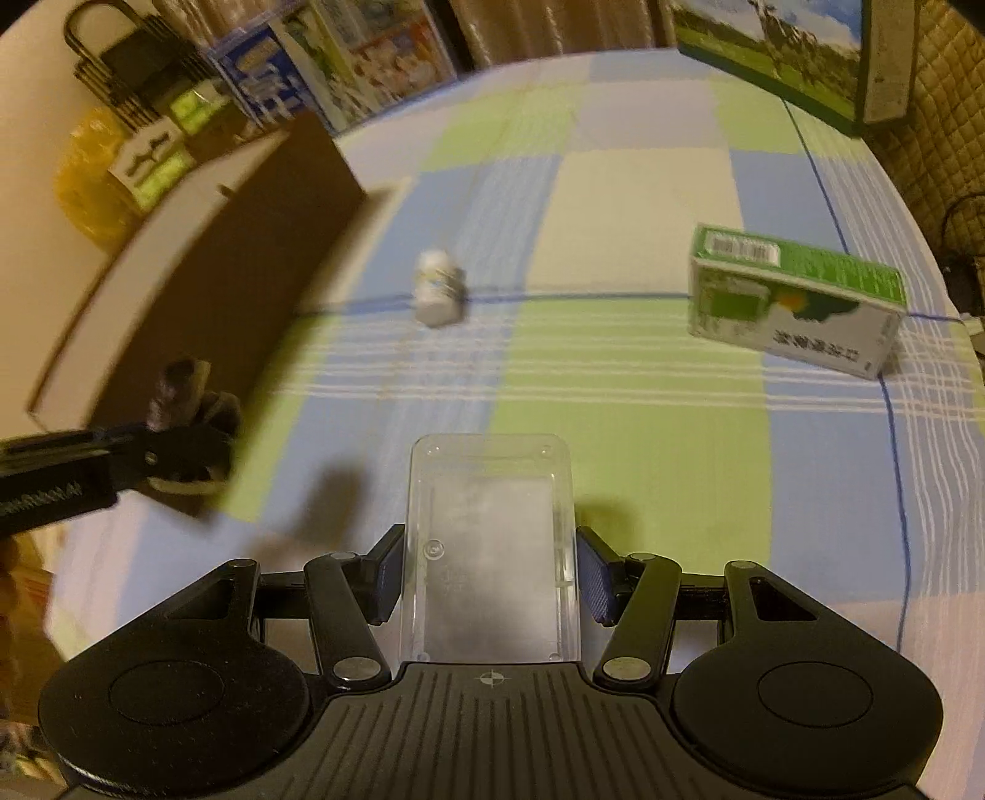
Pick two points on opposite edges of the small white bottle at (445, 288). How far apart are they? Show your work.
Physical size ≈ 3.4 cm
Endpoints: (414, 287), (465, 290)
Size in the image = sqrt((465 - 414)^2 + (290 - 287)^2) = 51 px
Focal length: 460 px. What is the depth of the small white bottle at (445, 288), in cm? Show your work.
Distance = focal length * physical size / size in the image = 460 * 3.4 / 51 = 30.7 cm
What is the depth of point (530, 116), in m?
0.398
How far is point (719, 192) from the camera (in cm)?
27.7
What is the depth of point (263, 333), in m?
0.329
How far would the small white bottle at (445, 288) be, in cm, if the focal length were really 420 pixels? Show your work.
Distance = focal length * physical size / size in the image = 420 * 3.4 / 51 = 28.0 cm
